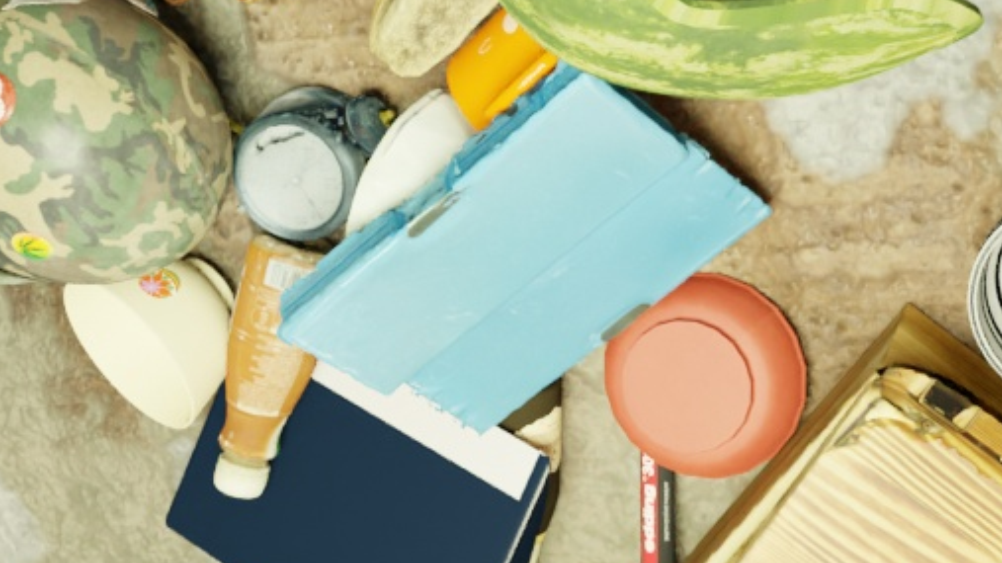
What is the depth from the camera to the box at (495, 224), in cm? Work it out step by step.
Edges: (351, 380), (670, 124)
Real size parallel to the image plane: about 22.4 cm
Apparent size = sqrt((670 - 351)^2 + (380 - 124)^2) = 409 px
Focal length: about 1810 px
Depth = focal length * real size / apparent size = 1810 * 22.4 / 409 = 99.1 cm
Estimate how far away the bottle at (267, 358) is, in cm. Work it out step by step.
Edges: (282, 242), (255, 499)
Real size parallel to the image plane: about 16.1 cm
Apparent size = sqrt((282 - 255)^2 + (499 - 242)^2) = 258 px
Depth = focal length * real size / apparent size = 1810 * 16.1 / 258 = 112.9 cm
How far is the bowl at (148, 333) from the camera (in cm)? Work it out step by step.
Edges: (185, 258), (185, 430)
Real size parallel to the image plane: about 11.0 cm
Apparent size = 430 - 258 = 172 px
Depth = focal length * real size / apparent size = 1810 * 11.0 / 172 = 115.8 cm
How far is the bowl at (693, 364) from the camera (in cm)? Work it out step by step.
Edges: (709, 273), (709, 479)
Real size parallel to the image plane: about 11.8 cm
Apparent size = 479 - 273 = 206 px
Depth = focal length * real size / apparent size = 1810 * 11.8 / 206 = 103.7 cm
